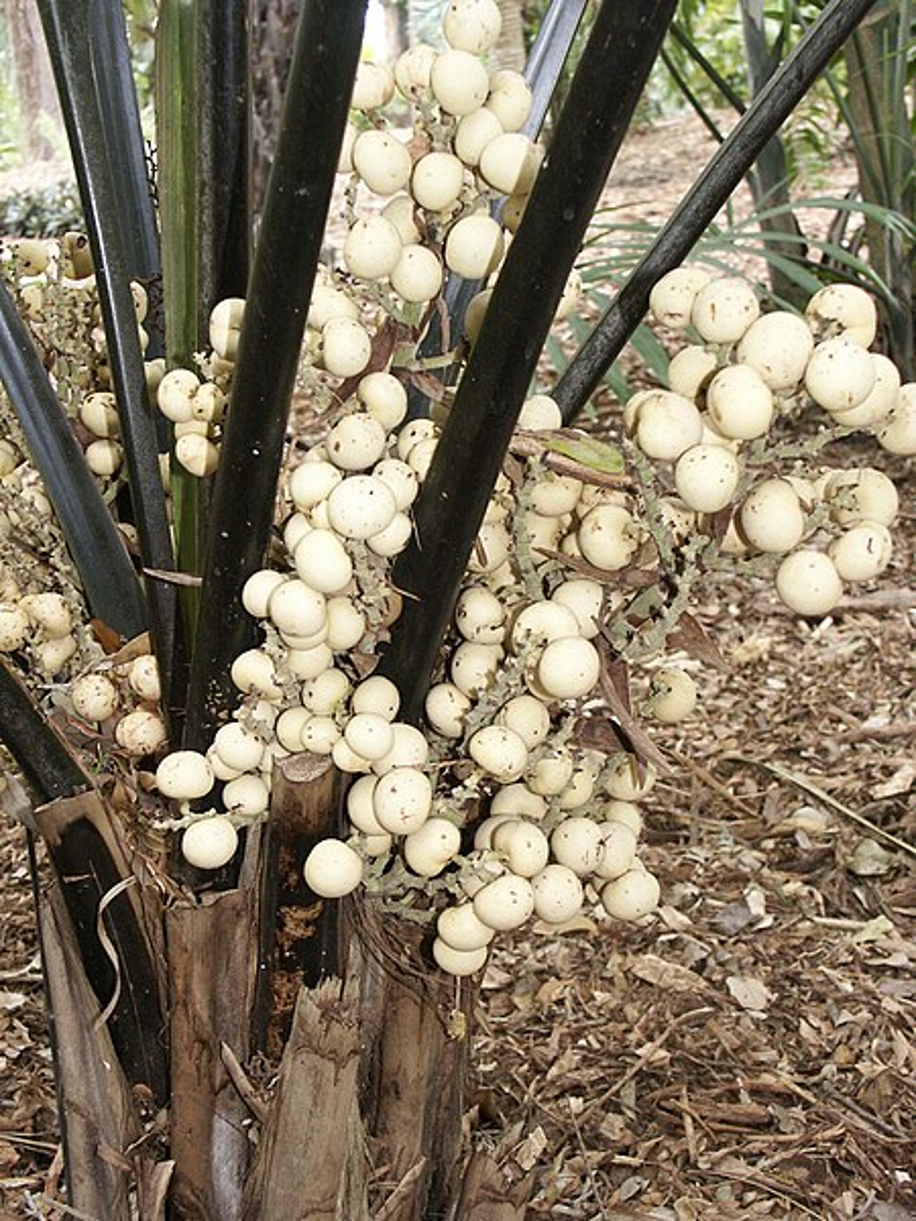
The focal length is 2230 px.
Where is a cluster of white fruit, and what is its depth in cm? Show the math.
Pixel: (479, 711)
Endpoints: (332, 426), (520, 922)
Apparent span = sqrt((520 - 332)**2 + (922 - 426)**2) = 530 px
Physical span ~ 14.2 cm
Depth = focal length * physical span / apparent span = 2230 * 14.2 / 530 = 59.7 cm
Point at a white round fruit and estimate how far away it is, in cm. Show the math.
Pixel: (778, 349)
Endpoints: (774, 312), (782, 389)
Apparent span = sqrt((782 - 774)**2 + (389 - 312)**2) = 77 px
Physical span ~ 1.9 cm
Depth = focal length * physical span / apparent span = 2230 * 1.9 / 77 = 55.0 cm
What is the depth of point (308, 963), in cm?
64.8
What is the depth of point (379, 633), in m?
0.587
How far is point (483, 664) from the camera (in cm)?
60.8
